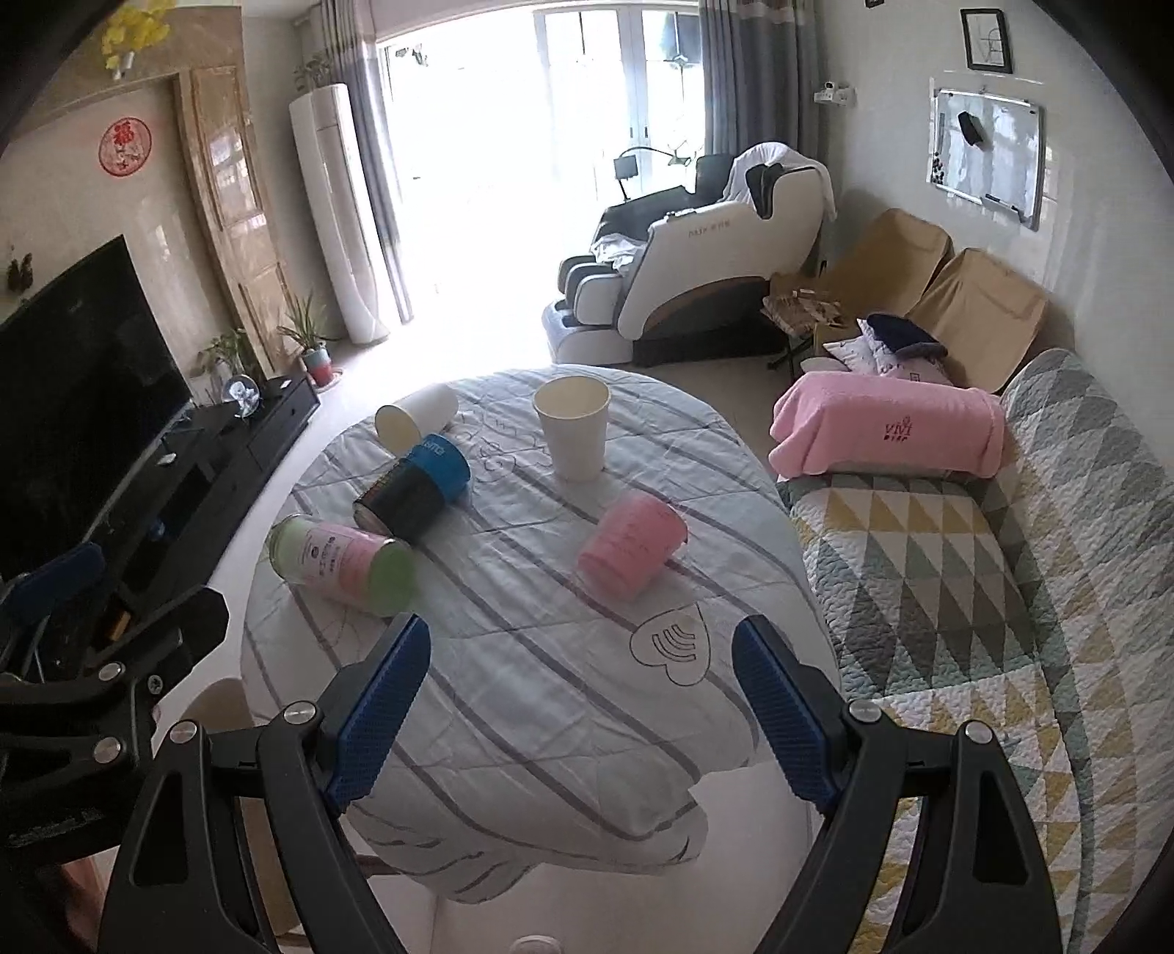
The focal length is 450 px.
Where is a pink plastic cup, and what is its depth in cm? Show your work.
Location: (642, 531)
Edges: (592, 588), (665, 503)
Apparent span = sqrt((665 - 592)^2 + (588 - 503)^2) = 112 px
True span: about 8.8 cm
Depth = focal length * true span / apparent span = 450 * 8.8 / 112 = 35.4 cm
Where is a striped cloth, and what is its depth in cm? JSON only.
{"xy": [552, 737], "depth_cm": 27.8}
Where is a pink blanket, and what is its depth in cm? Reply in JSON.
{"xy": [833, 422], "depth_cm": 79.7}
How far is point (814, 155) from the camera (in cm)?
177.2
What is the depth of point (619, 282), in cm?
169.1
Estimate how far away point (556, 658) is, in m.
0.32
